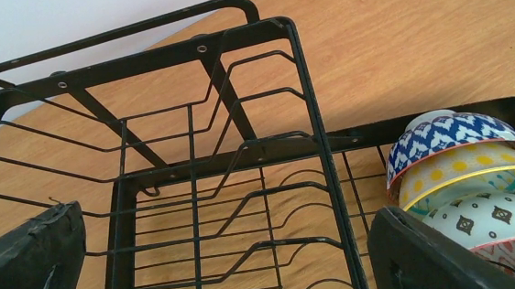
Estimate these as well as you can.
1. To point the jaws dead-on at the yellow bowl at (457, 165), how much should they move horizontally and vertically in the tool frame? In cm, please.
Aligning the claw with the yellow bowl at (457, 165) in the gripper frame takes 16.7 cm right and 8.3 cm down.
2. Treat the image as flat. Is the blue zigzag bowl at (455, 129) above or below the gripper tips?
In the image, the blue zigzag bowl at (455, 129) is above the gripper tips.
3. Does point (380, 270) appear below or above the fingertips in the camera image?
Point (380, 270) appears below the fingertips in the camera image.
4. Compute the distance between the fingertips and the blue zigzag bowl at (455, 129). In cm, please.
The gap is 24.8 cm.
